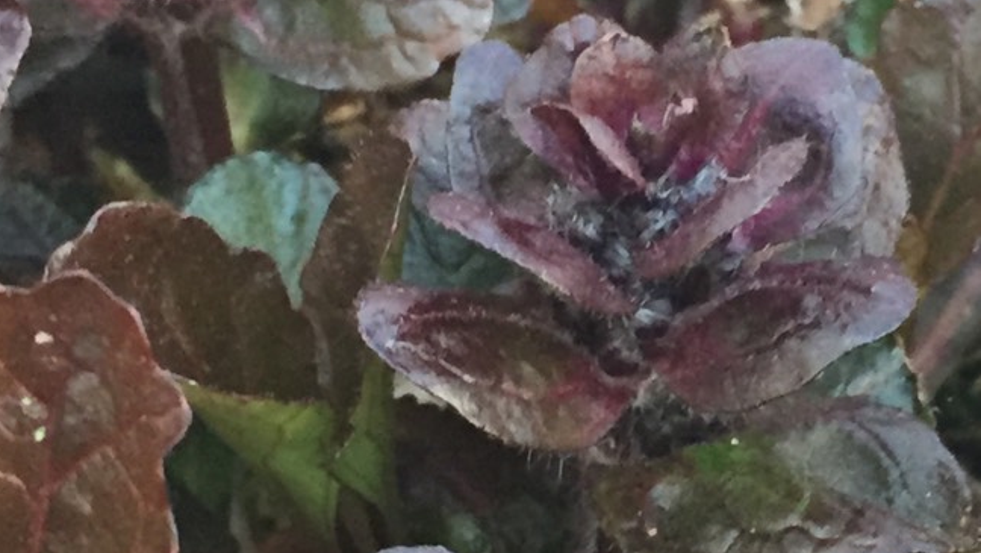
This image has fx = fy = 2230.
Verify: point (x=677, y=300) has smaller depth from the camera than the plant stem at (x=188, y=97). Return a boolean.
True

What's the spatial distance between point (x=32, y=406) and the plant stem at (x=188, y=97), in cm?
distance from point (x=32, y=406) to the plant stem at (x=188, y=97) is roughly 5.2 cm

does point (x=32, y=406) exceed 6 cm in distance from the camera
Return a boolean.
True

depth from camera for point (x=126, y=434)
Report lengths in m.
The depth of point (x=126, y=434) is 0.136 m.

